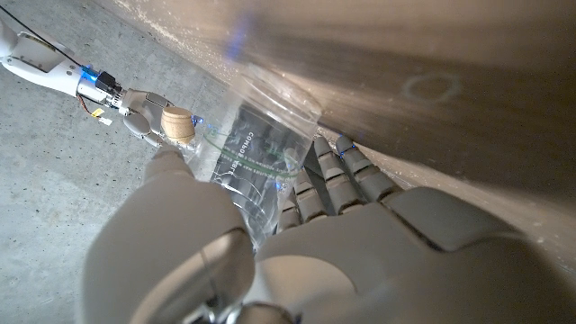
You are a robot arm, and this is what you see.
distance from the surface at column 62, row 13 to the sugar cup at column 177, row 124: 595 mm
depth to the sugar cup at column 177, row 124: 427 mm
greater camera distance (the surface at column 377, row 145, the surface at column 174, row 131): the surface at column 174, row 131
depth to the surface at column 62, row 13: 610 mm
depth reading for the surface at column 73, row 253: 912 mm
